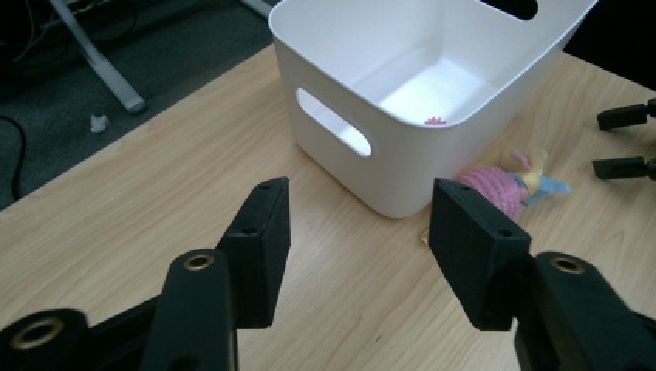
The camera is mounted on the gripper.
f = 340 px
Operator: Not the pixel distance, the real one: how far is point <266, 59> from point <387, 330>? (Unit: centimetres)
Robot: They're about 36.7 cm apart.
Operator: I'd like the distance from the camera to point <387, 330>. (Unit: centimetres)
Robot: Somewhere near 28.0 cm.
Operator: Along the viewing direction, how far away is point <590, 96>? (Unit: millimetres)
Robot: The depth is 418 mm.
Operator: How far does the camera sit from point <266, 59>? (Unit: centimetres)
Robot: Roughly 45.7 cm.
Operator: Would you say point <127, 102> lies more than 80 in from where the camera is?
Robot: nope
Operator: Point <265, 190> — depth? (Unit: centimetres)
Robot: The depth is 9.6 cm.
